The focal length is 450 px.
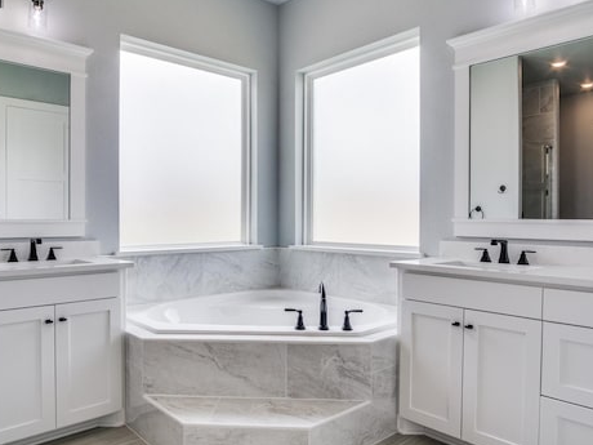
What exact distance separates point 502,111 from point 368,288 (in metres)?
1.34

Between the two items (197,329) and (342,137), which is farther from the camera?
(342,137)

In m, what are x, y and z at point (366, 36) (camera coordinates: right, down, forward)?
(0.48, -1.27, 3.12)

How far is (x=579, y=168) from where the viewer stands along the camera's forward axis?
221 centimetres

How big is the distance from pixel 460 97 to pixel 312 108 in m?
1.31

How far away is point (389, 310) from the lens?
278 centimetres

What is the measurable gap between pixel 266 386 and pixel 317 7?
2.73m

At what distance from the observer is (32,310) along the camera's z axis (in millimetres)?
2059

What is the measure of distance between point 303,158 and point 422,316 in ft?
5.94

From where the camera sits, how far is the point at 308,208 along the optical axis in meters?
3.62

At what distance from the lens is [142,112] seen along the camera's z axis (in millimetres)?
3081

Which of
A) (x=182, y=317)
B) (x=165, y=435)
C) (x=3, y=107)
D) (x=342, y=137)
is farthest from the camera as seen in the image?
(x=342, y=137)

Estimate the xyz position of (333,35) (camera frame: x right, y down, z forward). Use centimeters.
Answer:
(27, -137, 333)

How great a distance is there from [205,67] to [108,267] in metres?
1.79

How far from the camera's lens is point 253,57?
3.59 metres

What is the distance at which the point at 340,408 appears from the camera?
210 cm

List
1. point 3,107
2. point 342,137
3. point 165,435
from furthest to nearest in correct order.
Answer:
1. point 342,137
2. point 3,107
3. point 165,435

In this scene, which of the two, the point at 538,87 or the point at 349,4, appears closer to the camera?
the point at 538,87

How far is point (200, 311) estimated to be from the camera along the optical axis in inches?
119

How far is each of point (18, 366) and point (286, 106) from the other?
258cm

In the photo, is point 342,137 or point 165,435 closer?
point 165,435

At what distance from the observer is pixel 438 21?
2731mm

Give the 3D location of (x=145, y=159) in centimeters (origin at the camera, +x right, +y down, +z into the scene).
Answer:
(-104, -43, 309)
